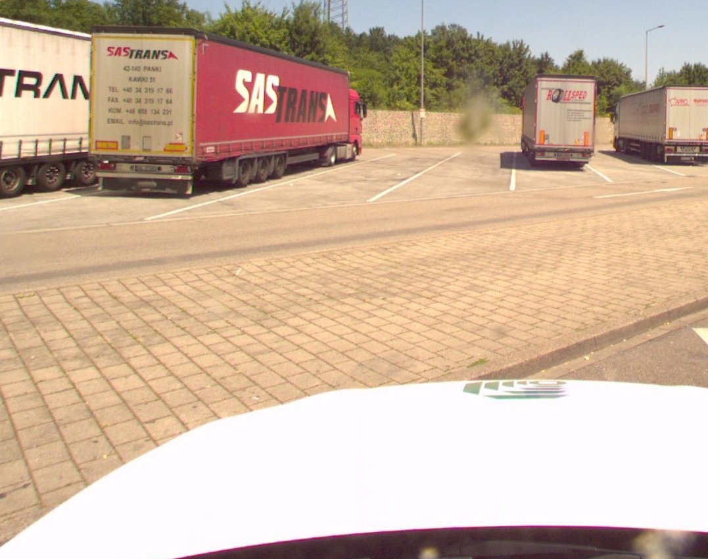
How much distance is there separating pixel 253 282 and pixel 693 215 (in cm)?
777

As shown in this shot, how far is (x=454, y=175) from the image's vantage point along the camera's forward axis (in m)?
23.1

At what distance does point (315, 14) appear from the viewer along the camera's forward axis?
4674 cm

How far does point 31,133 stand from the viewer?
17.0m

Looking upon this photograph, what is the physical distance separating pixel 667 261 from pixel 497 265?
1965 mm

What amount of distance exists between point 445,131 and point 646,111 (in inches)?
753

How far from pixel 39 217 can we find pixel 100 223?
1.52 m

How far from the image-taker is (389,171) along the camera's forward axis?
24818mm

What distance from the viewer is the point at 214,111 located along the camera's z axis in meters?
16.2

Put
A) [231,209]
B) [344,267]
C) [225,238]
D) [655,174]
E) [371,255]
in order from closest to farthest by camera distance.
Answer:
1. [344,267]
2. [371,255]
3. [225,238]
4. [231,209]
5. [655,174]

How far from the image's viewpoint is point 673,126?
2816 centimetres

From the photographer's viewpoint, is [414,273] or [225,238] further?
[225,238]

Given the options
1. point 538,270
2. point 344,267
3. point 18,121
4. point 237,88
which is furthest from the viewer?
point 237,88

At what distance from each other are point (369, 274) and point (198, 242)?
4.24 m

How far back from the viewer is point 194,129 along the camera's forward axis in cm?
1592

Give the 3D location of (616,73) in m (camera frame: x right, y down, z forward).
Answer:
(28.30, -21.45, 63.04)

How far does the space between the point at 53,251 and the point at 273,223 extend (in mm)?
3523

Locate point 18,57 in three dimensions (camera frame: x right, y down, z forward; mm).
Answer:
(-7553, -5156, 16226)

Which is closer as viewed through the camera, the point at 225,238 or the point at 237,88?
the point at 225,238

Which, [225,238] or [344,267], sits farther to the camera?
[225,238]

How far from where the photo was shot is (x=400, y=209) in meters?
14.0

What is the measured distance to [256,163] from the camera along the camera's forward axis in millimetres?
19626

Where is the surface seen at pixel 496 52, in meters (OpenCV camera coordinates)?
(12.91, -20.35, 55.35)
